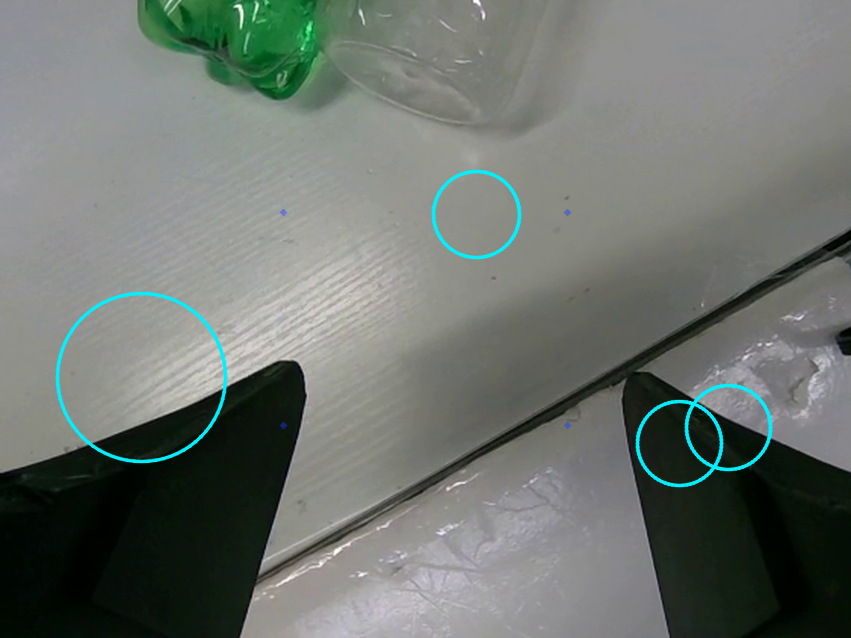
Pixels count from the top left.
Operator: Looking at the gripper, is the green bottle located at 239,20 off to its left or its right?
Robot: Left.
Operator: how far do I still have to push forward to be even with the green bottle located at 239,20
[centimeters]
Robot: 11.9 centimeters.
